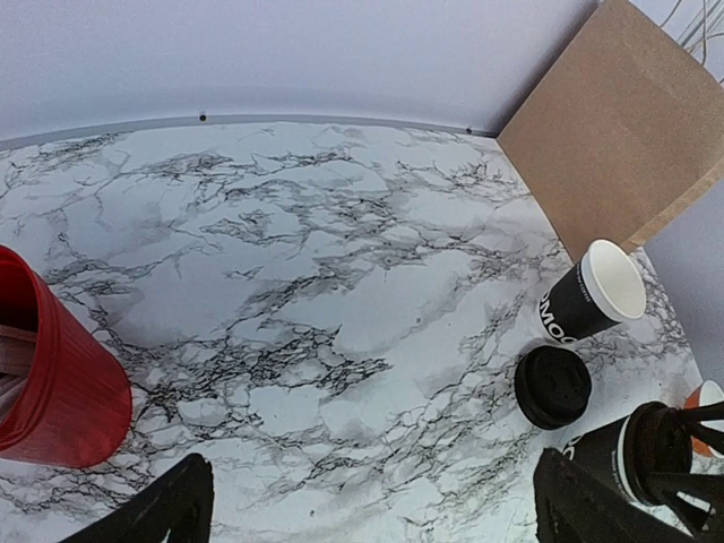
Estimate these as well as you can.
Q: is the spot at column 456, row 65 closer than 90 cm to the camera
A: Yes.
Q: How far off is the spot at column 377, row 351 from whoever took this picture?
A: 33.7 cm.
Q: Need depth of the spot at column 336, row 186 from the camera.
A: 41.9 cm.
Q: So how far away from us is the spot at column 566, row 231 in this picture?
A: 48.9 cm.
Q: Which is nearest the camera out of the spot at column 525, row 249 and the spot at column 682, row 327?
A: The spot at column 525, row 249.
